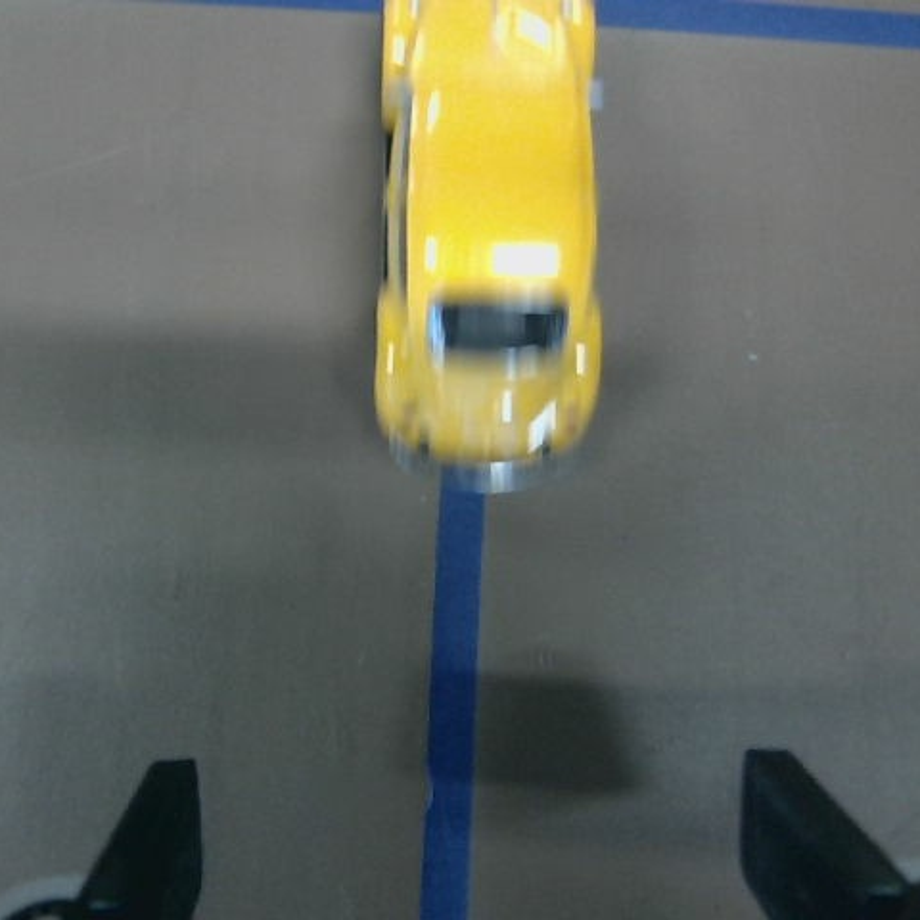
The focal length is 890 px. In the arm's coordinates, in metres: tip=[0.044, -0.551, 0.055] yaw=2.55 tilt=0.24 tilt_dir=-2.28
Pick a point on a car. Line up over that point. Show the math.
Car: pixel (468, 110)
Where the gripper would land: (444, 737)
Error right in the image ≈ 0.005 m
Error up in the image ≈ 0.134 m
Image right, in the arm's axes = (cos(yaw), sin(yaw)) = (cos(2.55), sin(2.55)) = (-0.830, 0.558)
Image up, in the arm's axes = (-sin(yaw), cos(yaw)) = (-0.558, -0.830)
Move = error right × image right + error up × image up = 0.005 × (-0.830, 0.558) + 0.134 × (-0.558, -0.830) = (-0.079, -0.108) m
Goal = tip + move = (0.044, -0.551) + (-0.079, -0.108) = (-0.035, -0.659) m
Distance to move = √((-0.079)² + (-0.108)²) = 0.134 m
Lined up before the move (within 0.02 m)? 0.134 ≥ 0.02, so no
